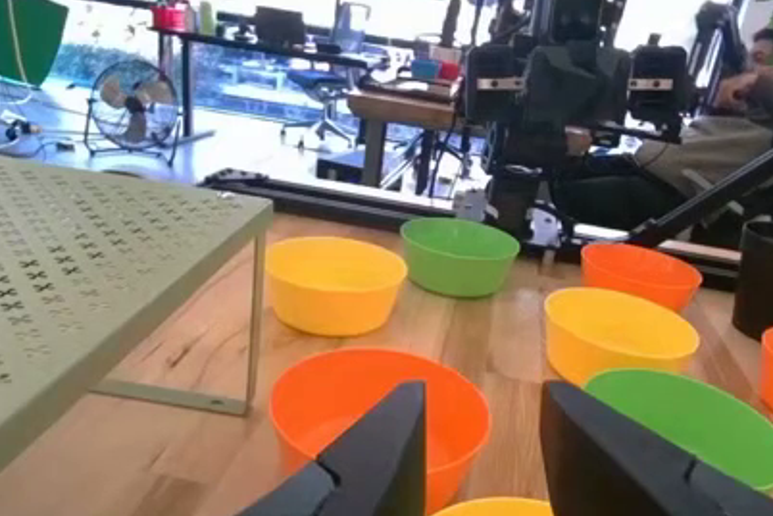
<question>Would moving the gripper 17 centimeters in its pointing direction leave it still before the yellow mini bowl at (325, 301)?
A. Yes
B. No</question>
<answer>A.</answer>
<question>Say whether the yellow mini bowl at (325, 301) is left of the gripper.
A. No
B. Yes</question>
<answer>B.</answer>
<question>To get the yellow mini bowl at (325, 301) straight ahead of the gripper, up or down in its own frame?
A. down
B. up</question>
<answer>A.</answer>
